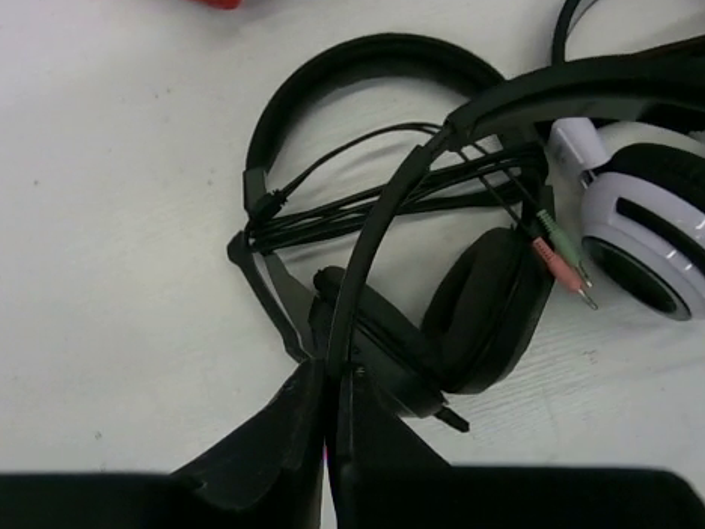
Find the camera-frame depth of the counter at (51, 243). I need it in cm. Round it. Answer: The counter at (51, 243) sits about 35 cm away.
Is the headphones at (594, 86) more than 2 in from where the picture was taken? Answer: yes
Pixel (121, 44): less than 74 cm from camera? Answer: yes
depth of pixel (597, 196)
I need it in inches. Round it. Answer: The camera is 12 in from pixel (597, 196).
